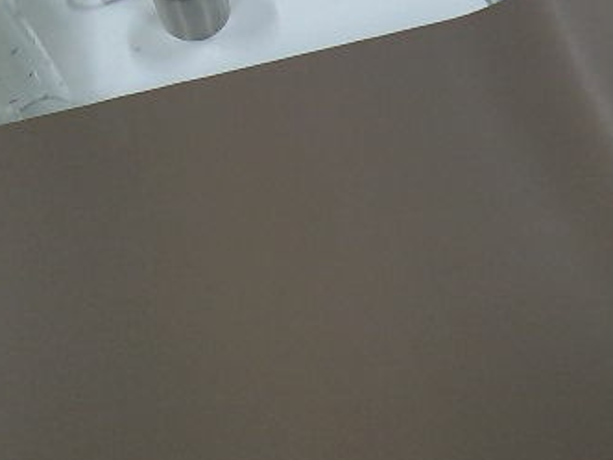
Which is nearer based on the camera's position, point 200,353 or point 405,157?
point 200,353

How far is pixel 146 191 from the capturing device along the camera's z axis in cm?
53.4

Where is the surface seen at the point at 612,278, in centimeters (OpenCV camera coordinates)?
(17.2, 2.7, 47.5)

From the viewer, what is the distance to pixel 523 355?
18.12 inches

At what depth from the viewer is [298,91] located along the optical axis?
0.554 m

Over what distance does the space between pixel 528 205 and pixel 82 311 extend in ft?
0.876

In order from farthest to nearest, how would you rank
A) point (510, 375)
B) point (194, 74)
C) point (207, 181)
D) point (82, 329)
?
point (194, 74) → point (207, 181) → point (82, 329) → point (510, 375)

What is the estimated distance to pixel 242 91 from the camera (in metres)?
0.559

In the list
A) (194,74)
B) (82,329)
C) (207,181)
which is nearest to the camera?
(82,329)

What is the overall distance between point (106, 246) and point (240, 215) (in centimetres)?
8.2

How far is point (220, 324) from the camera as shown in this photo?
19.28 inches

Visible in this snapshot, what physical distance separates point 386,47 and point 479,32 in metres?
0.060

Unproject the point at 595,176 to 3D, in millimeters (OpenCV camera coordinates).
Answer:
(171, -32, 504)

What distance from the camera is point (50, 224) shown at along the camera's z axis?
0.531 m

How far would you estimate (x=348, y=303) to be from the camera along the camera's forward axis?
0.486 m

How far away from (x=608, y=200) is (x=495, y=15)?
0.145m

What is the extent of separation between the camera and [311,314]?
0.486 metres

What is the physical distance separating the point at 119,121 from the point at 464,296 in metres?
0.245

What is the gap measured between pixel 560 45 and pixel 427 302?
0.629 ft

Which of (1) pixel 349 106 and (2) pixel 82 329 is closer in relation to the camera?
(2) pixel 82 329

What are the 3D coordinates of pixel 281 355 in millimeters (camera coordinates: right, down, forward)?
(-14, 70, 477)

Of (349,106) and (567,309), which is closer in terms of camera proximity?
(567,309)

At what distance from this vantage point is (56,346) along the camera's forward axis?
49.6cm
